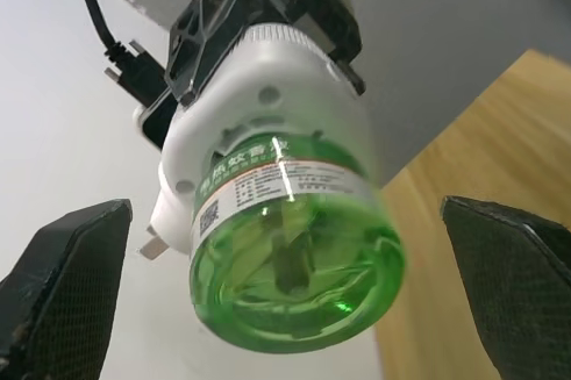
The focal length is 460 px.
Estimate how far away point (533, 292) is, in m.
0.072
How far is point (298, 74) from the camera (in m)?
0.117
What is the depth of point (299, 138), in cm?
11.2
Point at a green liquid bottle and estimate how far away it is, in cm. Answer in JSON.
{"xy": [299, 255], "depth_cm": 9.6}
